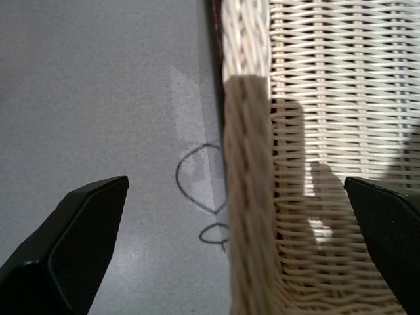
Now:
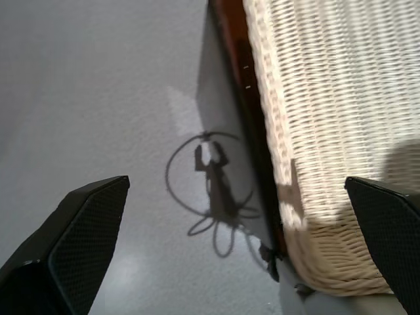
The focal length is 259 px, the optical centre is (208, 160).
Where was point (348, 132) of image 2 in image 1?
[373, 128]
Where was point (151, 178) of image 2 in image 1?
[140, 168]
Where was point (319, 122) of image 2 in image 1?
[325, 107]
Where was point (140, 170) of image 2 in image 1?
[129, 158]
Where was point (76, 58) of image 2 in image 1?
[77, 27]
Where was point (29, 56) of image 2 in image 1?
[31, 20]
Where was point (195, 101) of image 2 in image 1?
[199, 86]
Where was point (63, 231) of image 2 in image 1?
on the gripper
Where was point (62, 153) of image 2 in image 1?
[50, 128]
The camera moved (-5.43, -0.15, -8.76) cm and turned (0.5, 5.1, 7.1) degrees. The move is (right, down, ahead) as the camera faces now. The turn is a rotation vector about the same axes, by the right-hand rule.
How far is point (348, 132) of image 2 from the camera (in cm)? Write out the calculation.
Same point in image 1: (373, 128)
Lens distortion: small
Corrected for the turn = (373, 128) rotated by (-0.5, -5.1, -7.1) degrees = (337, 114)
Shift in y = 114 − 132 = -18 px
Pixels from centre = 114 − 160 = -46 px
Depth = (focal length × move down − pixels from centre × move ahead) ÷ shift = (259 × (-0.15) − (-46) × (-8.76)) ÷ (-18) = (-38.85 − 402.96) ÷ (-18) = -441.81 ÷ (-18) = 24.5 cm
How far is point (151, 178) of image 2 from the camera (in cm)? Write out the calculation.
Same point in image 1: (140, 168)
Lens distortion: small
Corrected for the turn = (140, 168) rotated by (-0.5, -5.1, -7.1) degrees = (116, 181)
Shift in x = 116 − 151 = -35 px
Pixels from centre = 116 − 208 = -92 px
Depth = (focal length × move right − pixels from centre × move ahead) ÷ shift = (259 × (-5.43) − (-92) × (-8.76)) ÷ (-35) = (-1406.37 − 805.92) ÷ (-35) = -2212.29 ÷ (-35) = 63.2 cm
